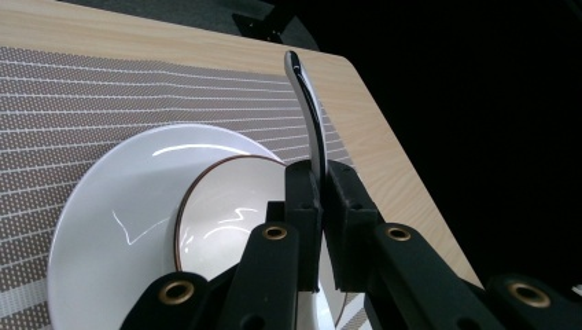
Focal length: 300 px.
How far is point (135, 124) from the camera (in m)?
0.225
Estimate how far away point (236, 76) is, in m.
0.326
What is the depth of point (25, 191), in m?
0.165
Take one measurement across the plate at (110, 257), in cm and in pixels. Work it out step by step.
True size ≈ 15.6 cm
Edge pixels: (48, 307), (218, 128)
Apparent size = √((218 - 48)² + (307 - 128)²) = 247 px
